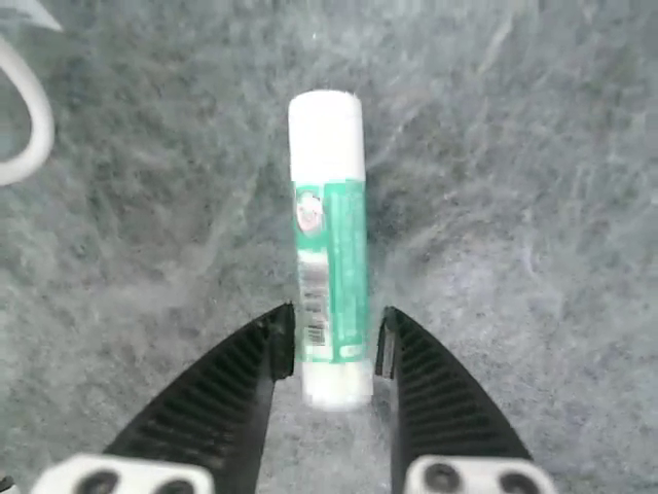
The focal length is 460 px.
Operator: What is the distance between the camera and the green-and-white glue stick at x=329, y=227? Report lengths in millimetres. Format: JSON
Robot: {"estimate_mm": 124}
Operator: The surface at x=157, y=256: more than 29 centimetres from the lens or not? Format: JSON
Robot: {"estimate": false}
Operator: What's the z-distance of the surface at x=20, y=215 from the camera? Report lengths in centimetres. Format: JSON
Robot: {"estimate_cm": 14.5}
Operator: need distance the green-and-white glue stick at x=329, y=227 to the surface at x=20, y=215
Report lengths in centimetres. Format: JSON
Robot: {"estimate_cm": 10.0}
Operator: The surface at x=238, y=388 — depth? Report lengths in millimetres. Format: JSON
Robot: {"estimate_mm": 101}
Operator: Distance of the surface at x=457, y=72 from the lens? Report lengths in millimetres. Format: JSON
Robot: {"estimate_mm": 123}
